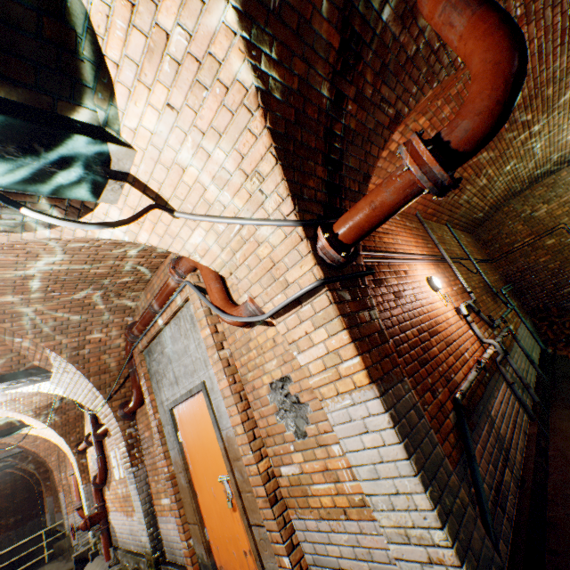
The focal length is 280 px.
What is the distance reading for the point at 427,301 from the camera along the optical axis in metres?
3.82

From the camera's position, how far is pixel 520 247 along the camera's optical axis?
29.9 feet

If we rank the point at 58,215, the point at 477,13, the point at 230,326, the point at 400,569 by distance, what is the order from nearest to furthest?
1. the point at 477,13
2. the point at 400,569
3. the point at 58,215
4. the point at 230,326

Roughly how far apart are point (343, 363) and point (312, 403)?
2.33ft

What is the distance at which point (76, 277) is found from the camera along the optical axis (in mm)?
3725

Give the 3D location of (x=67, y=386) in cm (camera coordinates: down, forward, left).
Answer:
(193, 545, 416)

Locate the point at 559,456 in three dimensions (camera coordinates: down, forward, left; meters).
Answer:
(2.03, 3.37, -3.25)

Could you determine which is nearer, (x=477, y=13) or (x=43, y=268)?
(x=477, y=13)

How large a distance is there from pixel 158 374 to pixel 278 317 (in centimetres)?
307

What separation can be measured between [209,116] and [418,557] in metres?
2.93

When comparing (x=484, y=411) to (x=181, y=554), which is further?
(x=181, y=554)

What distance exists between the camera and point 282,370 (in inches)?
104

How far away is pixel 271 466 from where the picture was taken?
281 cm

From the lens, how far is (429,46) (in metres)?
2.56

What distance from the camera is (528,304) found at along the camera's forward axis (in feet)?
29.8

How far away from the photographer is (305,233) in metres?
1.91

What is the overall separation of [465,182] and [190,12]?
6.31m

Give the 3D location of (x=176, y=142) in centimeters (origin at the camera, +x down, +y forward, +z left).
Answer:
(-95, 190, 72)

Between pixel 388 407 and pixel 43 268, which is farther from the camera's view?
pixel 43 268

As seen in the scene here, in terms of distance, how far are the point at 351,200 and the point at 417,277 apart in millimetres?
2198

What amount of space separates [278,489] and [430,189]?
114 inches

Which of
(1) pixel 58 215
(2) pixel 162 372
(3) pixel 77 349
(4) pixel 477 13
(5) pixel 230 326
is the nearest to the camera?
(4) pixel 477 13

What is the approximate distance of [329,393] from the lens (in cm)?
203
